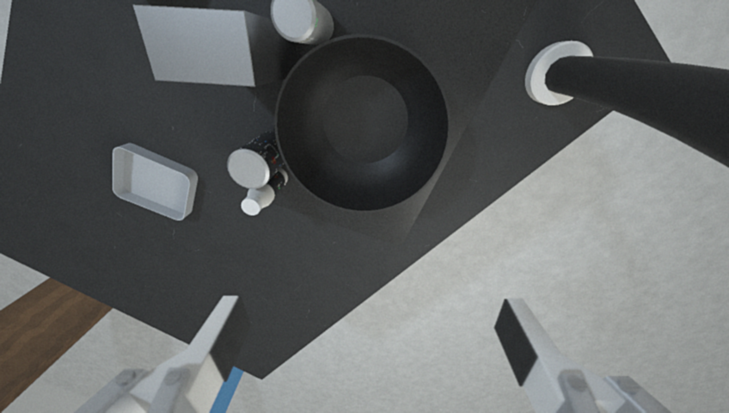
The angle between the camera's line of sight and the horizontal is 61°.
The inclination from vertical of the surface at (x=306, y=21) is 89°.
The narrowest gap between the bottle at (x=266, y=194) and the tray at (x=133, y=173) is 15 centimetres.
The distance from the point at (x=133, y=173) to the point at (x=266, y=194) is 34 centimetres.
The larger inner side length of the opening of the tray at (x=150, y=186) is 15 centimetres.
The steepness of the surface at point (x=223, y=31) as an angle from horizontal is 0°.
